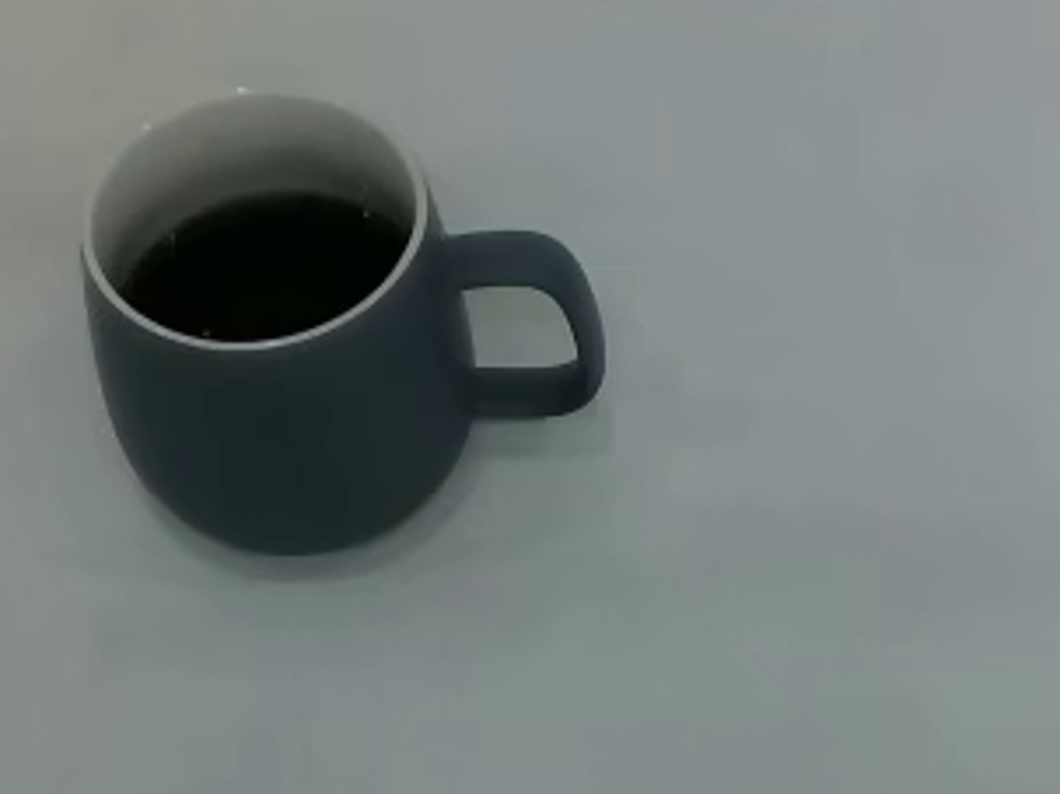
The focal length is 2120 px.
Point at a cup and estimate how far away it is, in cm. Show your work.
Position in the image: (288, 400)
Edge pixels: (189, 109), (437, 491)
Apparent span = √((437 - 189)² + (491 - 109)²) = 455 px
Real span ≈ 10.4 cm
Depth = focal length · real span / apparent span = 2120 · 10.4 / 455 = 48.5 cm
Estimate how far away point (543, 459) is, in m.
0.514
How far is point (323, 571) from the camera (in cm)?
49.8
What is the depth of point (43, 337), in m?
0.529
